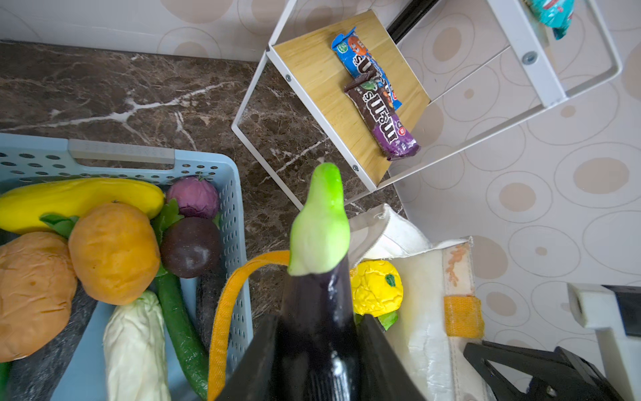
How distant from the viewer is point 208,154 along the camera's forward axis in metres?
0.261

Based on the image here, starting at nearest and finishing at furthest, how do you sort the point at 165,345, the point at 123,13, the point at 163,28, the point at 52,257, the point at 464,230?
the point at 52,257 < the point at 165,345 < the point at 123,13 < the point at 163,28 < the point at 464,230

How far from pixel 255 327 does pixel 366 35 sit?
0.469 m

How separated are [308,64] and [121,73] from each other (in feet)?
0.869

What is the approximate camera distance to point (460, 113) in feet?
1.647

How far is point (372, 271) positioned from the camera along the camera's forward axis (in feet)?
0.884

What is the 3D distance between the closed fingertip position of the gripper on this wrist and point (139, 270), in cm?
19.2

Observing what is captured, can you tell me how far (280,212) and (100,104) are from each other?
10.74 inches

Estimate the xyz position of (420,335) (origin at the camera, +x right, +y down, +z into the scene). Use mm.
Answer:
(121, 148, 263)

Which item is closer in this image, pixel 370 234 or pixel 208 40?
pixel 370 234

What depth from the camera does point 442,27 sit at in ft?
1.591

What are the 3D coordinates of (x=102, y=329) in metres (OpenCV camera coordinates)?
(-0.223, 0.125, 0.231)

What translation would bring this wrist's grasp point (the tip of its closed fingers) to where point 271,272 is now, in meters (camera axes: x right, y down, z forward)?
(-0.070, 0.053, 0.254)

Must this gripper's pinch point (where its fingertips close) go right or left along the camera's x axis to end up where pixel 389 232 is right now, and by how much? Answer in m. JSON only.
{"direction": "right", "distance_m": 0.067}

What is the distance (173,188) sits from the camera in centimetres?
26.3

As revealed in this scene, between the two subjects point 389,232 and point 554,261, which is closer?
point 389,232

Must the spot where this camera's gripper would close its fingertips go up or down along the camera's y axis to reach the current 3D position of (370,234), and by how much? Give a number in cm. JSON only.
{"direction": "up", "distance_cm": 2.2}

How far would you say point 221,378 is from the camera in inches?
8.85

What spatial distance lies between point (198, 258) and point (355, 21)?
40.7cm

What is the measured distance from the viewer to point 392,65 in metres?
0.406

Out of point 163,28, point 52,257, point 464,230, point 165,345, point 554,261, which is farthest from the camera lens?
point 464,230

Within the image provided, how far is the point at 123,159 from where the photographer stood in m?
0.224

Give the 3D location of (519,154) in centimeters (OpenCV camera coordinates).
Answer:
(40.2, -8.6, 44.5)

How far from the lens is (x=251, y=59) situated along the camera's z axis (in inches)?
17.72

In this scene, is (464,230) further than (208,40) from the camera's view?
Yes

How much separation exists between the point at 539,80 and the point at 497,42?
0.391 meters

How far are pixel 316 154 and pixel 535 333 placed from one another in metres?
0.614
